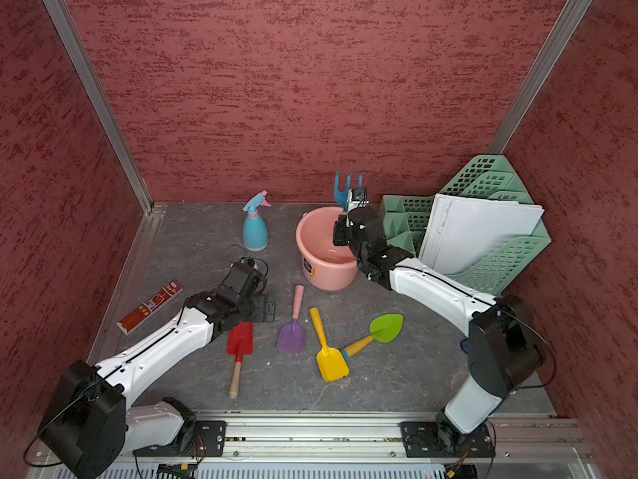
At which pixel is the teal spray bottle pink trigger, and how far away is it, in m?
(255, 232), 1.068 m
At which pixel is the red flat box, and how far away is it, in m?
(129, 324), 0.919 m
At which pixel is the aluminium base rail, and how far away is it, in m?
(225, 461), 0.733 m
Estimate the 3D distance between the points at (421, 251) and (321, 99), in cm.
52.4
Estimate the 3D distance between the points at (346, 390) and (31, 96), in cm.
98.8
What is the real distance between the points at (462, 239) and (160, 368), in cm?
81.8
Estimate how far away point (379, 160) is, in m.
1.119
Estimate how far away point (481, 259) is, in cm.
88.5
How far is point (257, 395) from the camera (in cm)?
81.8
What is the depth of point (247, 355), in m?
0.885
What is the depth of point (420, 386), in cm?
83.8
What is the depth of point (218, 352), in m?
0.885
